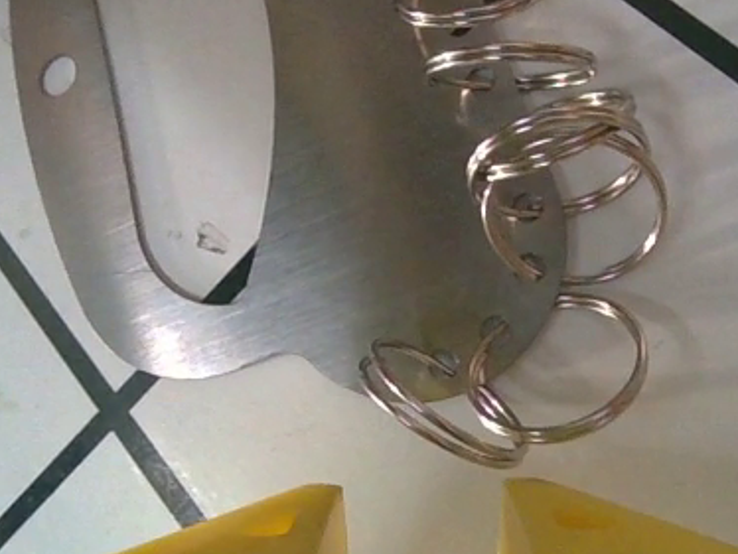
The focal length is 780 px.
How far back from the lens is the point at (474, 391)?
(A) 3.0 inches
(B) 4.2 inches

B

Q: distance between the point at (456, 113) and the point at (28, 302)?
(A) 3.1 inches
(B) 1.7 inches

A

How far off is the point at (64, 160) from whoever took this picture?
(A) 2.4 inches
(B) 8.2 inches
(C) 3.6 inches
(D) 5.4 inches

D

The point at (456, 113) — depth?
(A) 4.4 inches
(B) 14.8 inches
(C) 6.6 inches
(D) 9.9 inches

A

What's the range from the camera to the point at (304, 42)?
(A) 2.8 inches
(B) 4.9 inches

B

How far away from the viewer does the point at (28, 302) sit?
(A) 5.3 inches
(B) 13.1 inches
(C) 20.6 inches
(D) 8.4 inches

A

